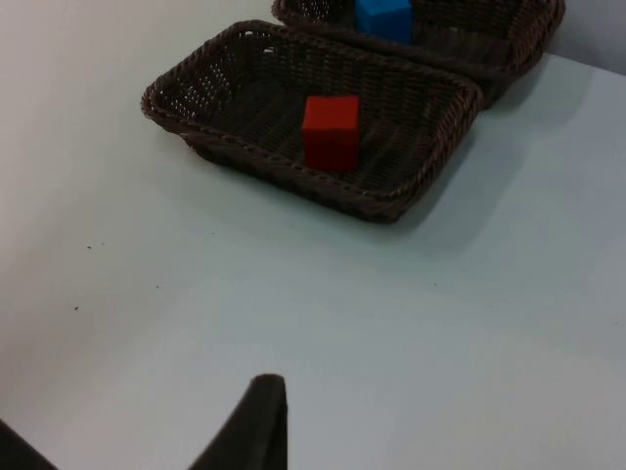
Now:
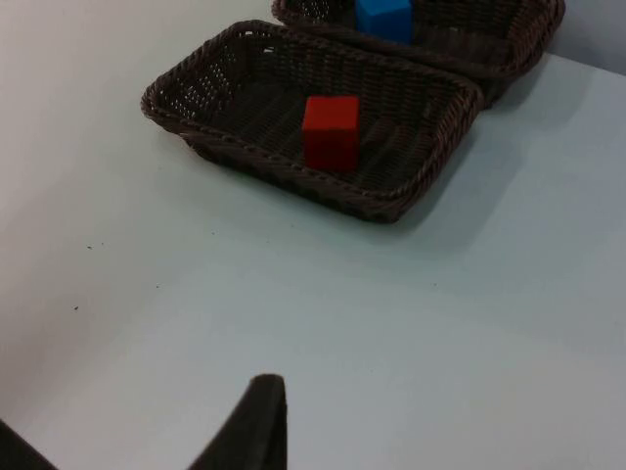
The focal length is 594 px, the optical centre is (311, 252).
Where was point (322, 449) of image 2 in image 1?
[322, 450]
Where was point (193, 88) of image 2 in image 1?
[193, 88]
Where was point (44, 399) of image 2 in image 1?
[43, 400]
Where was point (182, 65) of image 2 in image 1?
[182, 64]
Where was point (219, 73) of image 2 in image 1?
[219, 73]
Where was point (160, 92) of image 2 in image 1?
[160, 92]
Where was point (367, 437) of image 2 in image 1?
[367, 437]
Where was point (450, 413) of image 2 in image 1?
[450, 414]
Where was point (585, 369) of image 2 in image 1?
[586, 370]
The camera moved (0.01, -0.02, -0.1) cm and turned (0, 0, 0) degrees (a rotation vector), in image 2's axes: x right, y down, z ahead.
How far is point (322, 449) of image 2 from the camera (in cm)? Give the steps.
Match in image 1: (322, 450)
Lens distortion: small
Corrected for the turn = (322, 450) rotated by (0, 0, 0) degrees = (322, 450)
Disparity in y = 450 - 449 = 1 px, too small to triangulate
Estimated depth ~ 40.1 cm
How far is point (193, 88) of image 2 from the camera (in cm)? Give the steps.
Match in image 1: (193, 88)
Lens distortion: small
Corrected for the turn = (193, 88) rotated by (0, 0, 0) degrees = (193, 88)
Disparity in x = 193 - 193 = 0 px, too small to triangulate
Estimated depth ~ 61.5 cm
